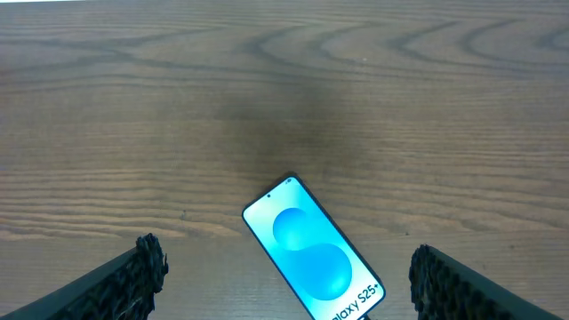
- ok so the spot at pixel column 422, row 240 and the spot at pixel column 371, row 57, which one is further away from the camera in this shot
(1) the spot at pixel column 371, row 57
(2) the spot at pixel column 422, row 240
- (1)
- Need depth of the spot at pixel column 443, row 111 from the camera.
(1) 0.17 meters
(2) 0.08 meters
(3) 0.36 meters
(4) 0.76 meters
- (3)
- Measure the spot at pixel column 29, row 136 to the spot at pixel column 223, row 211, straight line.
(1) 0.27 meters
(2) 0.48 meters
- (1)
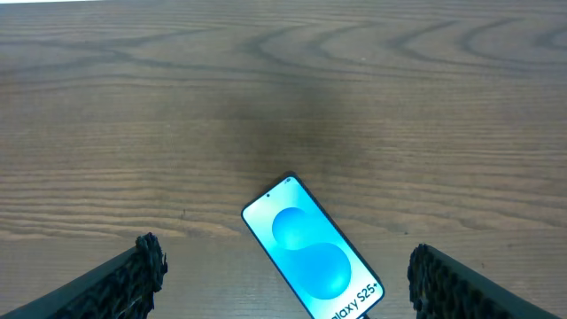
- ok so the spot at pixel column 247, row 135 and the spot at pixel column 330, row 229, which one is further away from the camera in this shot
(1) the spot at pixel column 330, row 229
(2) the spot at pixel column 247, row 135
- (2)
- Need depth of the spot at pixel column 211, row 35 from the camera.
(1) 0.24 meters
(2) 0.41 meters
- (2)
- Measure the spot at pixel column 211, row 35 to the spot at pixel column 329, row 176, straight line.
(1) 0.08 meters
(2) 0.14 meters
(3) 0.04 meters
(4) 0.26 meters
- (4)
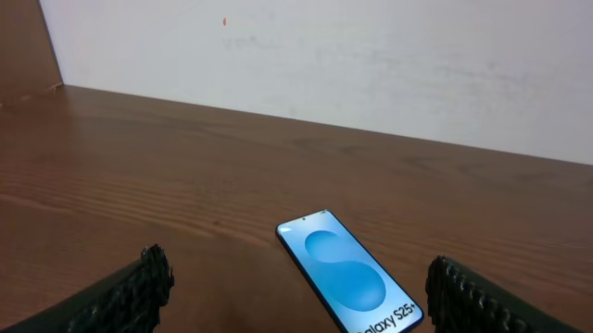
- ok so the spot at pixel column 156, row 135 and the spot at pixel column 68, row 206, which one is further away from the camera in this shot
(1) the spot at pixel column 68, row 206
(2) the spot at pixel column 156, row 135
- (2)
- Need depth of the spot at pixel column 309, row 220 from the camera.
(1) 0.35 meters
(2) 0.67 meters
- (1)
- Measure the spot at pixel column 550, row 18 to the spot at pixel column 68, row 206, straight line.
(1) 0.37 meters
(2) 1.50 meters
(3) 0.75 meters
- (3)
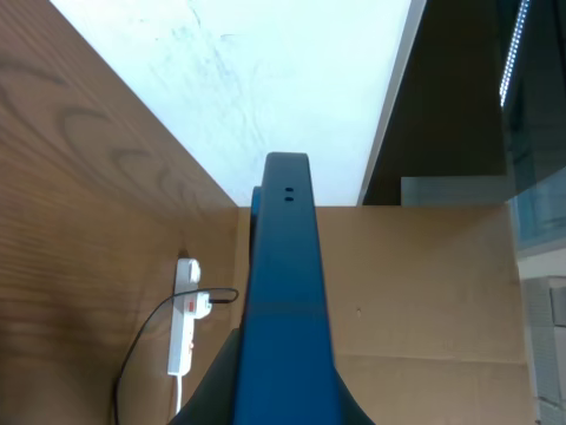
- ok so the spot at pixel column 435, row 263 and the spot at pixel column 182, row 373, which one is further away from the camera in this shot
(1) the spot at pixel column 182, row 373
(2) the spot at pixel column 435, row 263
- (2)
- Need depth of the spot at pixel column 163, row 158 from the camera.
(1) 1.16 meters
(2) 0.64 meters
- (2)
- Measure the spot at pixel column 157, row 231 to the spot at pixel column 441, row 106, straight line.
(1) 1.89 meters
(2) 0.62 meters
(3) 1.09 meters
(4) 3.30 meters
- (2)
